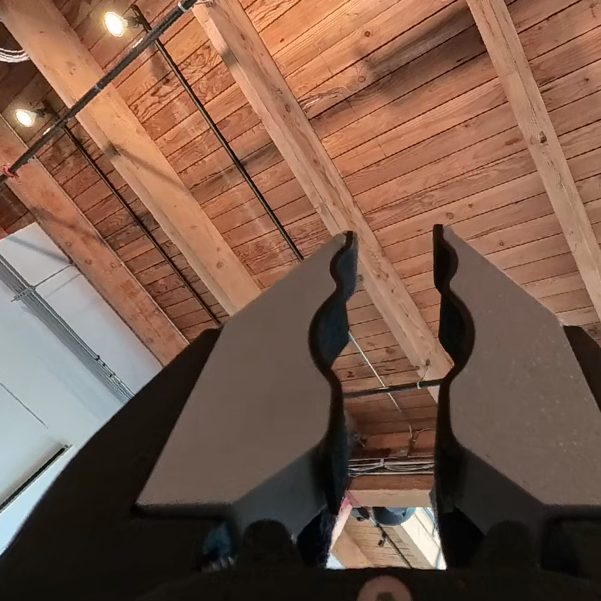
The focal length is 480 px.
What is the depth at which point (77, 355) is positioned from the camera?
4758mm

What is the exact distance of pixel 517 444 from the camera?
0.220 ft

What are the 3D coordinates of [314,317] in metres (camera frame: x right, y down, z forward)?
(0.004, 0.003, 0.099)

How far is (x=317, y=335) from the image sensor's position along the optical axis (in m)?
0.095

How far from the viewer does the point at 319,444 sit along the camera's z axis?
0.242ft

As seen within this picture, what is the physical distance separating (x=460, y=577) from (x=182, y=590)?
3.0cm

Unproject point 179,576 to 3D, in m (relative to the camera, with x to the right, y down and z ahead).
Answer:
(-0.013, 0.032, 0.062)

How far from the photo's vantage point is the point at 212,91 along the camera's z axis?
3.024 metres

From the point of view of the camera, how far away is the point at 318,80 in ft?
8.514

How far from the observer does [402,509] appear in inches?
152.63

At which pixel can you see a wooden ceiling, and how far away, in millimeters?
(507, 52), 1768 millimeters

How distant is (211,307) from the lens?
4323mm
